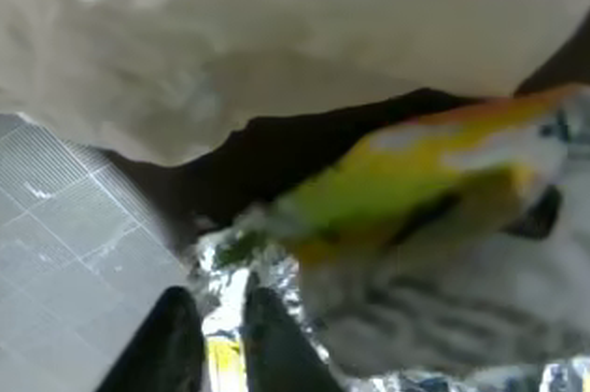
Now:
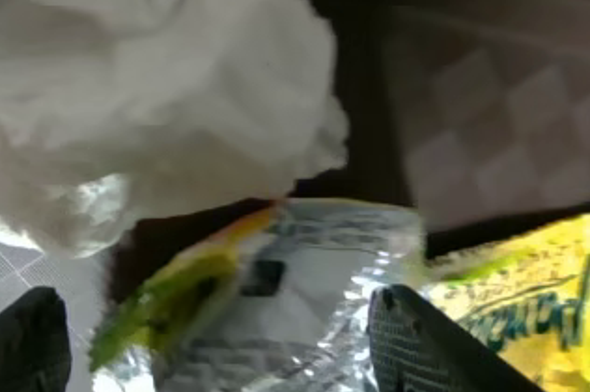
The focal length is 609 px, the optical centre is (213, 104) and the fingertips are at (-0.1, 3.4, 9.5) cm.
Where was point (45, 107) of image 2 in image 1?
out of view
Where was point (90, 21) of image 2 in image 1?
out of view
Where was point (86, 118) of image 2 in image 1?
out of view
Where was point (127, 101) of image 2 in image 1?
out of view
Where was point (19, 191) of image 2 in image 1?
[89, 74]
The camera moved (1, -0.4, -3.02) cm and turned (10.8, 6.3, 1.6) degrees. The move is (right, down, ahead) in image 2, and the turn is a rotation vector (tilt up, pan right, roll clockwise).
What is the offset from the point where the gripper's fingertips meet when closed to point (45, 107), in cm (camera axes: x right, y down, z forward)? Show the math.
Same point in image 1: out of view, so can't triangulate
Depth by eye ≈ 7.9 cm
Right of the camera = (x - centre x) · depth / focal length = (45 - 213) · 7.9 / 609 = -2.2 cm
Down from the camera = (y - centre y) · depth / focal length = (107 - 104) · 7.9 / 609 = 0.0 cm
From the fingertips = (right, down, depth) - fingertips = (-2.2, 0.0, 7.9) - (-0.1, 3.4, 9.5) = (-2.1, -3.4, -1.6) cm
Between the fingers? no
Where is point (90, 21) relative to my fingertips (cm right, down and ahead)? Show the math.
Same point in image 1: out of view, so can't triangulate
Depth by eye ≈ 8.4 cm
Right of the camera = (x - centre x) · depth / focal length = (90 - 213) · 8.4 / 609 = -1.7 cm
Down from the camera = (y - centre y) · depth / focal length = (21 - 104) · 8.4 / 609 = -1.1 cm
From the fingertips = (right, down, depth) - fingertips = (-1.7, -1.1, 8.4) - (-0.1, 3.4, 9.5) = (-1.6, -4.5, -1.1) cm
Between the fingers? no
